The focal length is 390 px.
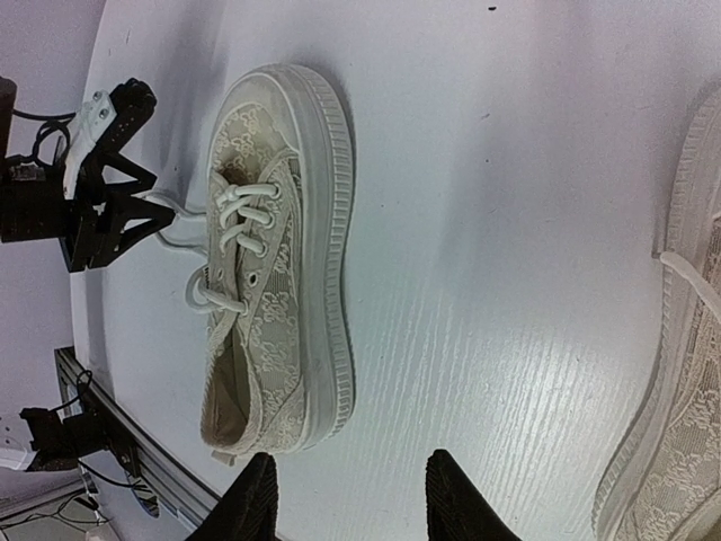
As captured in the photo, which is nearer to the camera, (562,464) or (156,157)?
(562,464)

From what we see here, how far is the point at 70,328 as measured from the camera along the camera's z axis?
56.9cm

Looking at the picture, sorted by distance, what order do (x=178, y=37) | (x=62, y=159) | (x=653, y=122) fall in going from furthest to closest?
(x=178, y=37) > (x=62, y=159) > (x=653, y=122)

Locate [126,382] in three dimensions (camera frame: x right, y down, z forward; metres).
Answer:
(-0.299, 0.147, 0.442)

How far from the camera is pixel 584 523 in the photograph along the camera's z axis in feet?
0.556

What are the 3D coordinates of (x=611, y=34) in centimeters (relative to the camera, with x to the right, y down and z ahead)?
(13.3, -12.2, 14.3)

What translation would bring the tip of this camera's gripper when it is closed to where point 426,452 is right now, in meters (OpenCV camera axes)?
(0.044, 0.062, 0.129)

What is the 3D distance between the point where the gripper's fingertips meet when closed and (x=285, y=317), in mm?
114

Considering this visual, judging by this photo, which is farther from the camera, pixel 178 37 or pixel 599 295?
pixel 178 37

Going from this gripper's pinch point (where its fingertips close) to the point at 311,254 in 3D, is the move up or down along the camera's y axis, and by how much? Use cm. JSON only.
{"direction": "up", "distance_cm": 6.1}

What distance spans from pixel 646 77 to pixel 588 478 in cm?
21.5

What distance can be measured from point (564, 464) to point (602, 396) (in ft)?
0.152

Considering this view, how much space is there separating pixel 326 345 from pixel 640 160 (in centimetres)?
19.9

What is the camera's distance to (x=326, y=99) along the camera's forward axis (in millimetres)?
214

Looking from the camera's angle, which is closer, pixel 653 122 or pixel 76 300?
pixel 653 122

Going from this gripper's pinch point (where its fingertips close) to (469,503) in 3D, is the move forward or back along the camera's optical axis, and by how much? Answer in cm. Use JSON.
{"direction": "back", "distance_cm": 2.8}

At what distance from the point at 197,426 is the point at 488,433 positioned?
0.290m

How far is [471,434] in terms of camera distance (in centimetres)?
20.6

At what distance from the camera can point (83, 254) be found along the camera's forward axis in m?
0.249

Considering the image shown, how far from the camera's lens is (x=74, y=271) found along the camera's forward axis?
25.1 cm

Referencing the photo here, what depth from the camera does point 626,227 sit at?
0.154 m

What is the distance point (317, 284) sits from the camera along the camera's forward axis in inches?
8.51

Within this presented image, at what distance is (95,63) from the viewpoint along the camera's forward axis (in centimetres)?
46.3

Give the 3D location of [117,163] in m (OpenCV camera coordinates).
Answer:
(-0.207, -0.095, 0.292)

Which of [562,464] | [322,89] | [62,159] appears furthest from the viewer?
[62,159]

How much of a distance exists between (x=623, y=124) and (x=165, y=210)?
333 millimetres

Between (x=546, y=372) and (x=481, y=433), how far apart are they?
0.053m
